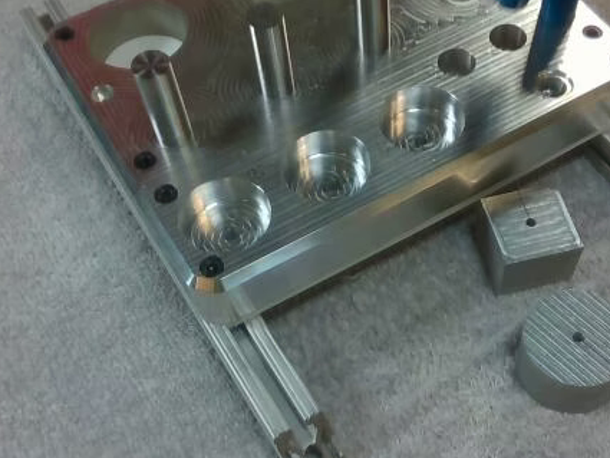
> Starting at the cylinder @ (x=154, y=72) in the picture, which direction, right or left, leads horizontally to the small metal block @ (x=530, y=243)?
right
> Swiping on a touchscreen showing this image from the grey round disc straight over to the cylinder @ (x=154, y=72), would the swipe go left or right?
left
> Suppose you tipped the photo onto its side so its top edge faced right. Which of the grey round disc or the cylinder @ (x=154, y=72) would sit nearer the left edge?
the grey round disc
